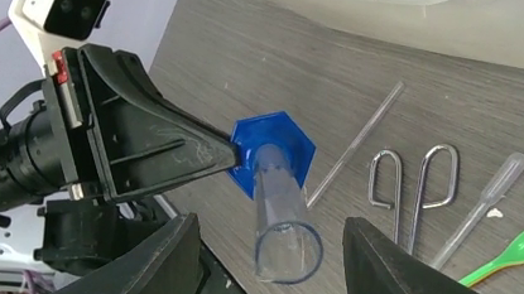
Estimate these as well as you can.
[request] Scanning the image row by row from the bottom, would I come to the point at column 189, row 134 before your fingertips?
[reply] No.
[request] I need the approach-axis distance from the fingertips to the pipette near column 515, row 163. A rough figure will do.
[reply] The pipette near column 515, row 163: 13 centimetres.
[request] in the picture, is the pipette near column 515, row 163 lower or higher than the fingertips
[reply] The pipette near column 515, row 163 is higher in the picture.
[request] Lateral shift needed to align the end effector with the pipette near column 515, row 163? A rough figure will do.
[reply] 16 centimetres to the right, roughly.
